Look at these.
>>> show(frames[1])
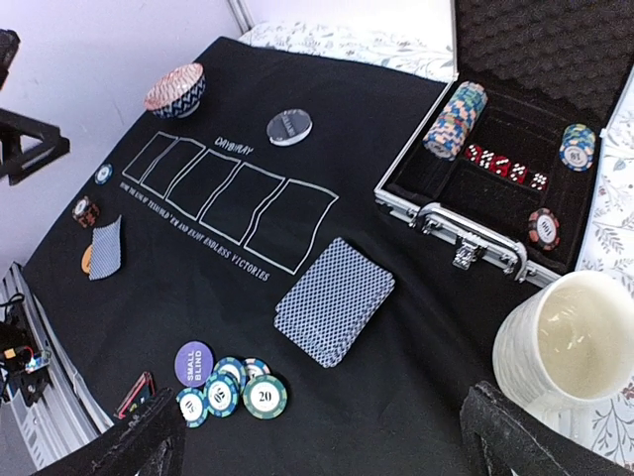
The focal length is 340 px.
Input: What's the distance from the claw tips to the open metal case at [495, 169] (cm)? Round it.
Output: 31 cm
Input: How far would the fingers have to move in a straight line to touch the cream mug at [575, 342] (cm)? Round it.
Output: 26 cm
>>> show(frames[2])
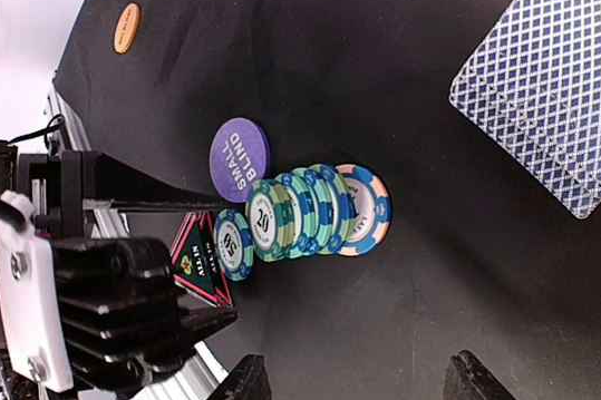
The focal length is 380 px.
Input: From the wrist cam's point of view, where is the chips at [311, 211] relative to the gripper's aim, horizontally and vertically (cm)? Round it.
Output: left 2 cm / up 1 cm
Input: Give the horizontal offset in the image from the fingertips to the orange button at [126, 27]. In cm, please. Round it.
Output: left 21 cm
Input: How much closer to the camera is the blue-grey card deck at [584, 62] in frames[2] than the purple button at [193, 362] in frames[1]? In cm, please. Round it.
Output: 21 cm
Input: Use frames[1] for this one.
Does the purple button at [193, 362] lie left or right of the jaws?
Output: left
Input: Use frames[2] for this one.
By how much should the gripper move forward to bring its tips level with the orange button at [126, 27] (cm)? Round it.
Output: 26 cm
